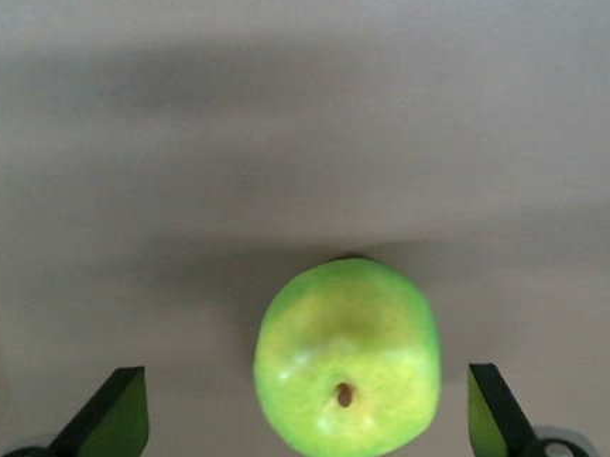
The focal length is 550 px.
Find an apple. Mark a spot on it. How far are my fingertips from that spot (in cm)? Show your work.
Where the fingertips would meet: at (307, 376), depth ≈ 16.4 cm
Apple: at (348, 361), depth ≈ 19.8 cm
Ahead = object depth − fingertip depth = 19.8 − 16.4 = 3.4 cm
Right of the fingertips ≈ 1.2 cm
Down from the fingertips ≈ 0.7 cm
Distance = √(ahead² + right² + down²) = √(3.4² + 1.2² + 0.7²) = 3.7 cm
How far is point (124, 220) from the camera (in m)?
0.258
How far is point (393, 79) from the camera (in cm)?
23.4
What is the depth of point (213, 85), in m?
0.237
